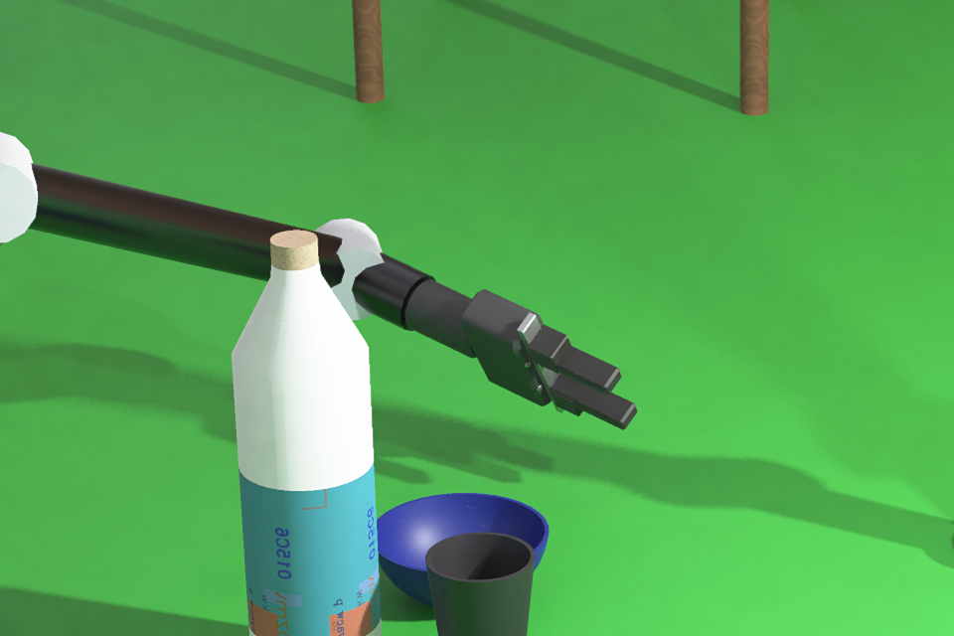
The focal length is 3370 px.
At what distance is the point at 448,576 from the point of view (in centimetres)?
217.7

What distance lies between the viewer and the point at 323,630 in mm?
2198

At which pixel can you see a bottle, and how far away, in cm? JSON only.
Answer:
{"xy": [305, 456], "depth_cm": 214.9}

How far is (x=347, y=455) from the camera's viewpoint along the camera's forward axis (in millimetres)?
2161

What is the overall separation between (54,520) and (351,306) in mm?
273

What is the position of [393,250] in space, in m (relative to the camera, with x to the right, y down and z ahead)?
(-0.074, -0.059, 2.956)

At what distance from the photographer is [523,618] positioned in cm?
220.1

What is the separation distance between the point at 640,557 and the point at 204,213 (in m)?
0.398

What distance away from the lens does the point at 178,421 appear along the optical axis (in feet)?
8.651

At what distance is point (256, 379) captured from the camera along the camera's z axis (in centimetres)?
213.7

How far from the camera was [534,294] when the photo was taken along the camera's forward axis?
112.37 inches

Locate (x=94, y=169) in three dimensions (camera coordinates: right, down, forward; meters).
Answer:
(-0.359, -0.140, 3.170)

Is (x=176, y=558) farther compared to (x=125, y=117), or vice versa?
(x=125, y=117)

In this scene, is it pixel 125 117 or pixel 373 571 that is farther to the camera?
pixel 125 117

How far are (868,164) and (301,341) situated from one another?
43.57 inches

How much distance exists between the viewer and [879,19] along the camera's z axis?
3516 millimetres

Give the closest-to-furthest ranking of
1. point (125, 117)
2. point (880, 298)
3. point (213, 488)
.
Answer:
point (213, 488) < point (880, 298) < point (125, 117)

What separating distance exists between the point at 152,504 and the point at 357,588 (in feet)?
1.133
